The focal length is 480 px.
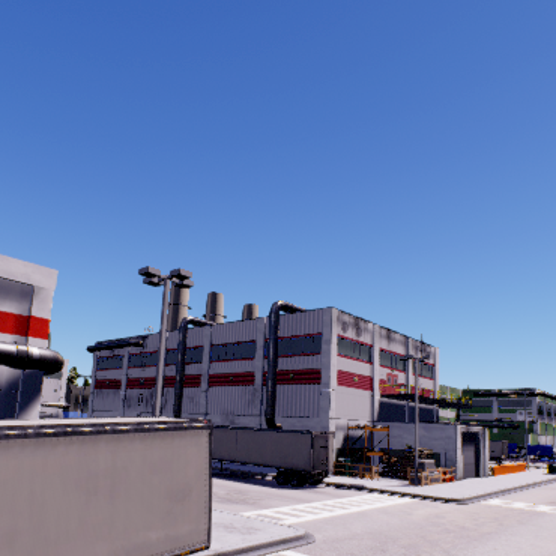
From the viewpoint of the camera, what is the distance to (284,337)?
1847 inches

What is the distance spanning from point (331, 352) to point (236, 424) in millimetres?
13252

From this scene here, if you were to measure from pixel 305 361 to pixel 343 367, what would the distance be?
354 centimetres

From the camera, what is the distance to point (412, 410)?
54.6 metres

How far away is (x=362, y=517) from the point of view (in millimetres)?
22349

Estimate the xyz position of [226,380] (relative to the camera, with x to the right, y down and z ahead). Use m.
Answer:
(-5.63, 11.34, 50.35)

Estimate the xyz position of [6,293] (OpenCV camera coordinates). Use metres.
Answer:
(-12.37, 0.83, 21.33)

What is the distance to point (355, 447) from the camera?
44000mm

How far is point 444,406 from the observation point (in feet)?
196

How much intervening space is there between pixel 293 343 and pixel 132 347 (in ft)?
88.4

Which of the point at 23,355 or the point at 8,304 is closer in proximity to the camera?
the point at 23,355

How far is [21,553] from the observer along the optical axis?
698cm

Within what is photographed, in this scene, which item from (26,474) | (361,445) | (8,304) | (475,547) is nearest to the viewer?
(26,474)

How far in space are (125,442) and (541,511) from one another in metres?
28.6

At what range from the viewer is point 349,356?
150 ft

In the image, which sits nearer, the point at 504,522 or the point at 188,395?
the point at 504,522

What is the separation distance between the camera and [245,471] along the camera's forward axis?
39.6 metres

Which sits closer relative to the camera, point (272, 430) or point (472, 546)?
point (472, 546)

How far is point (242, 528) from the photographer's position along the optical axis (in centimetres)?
1726

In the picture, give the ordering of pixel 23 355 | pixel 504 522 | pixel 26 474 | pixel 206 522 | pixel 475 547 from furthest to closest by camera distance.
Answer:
pixel 504 522
pixel 23 355
pixel 475 547
pixel 206 522
pixel 26 474

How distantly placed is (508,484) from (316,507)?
24.3 metres

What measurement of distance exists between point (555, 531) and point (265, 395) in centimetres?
2851

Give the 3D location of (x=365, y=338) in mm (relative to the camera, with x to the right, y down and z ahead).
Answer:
(8766, 6490, 48600)
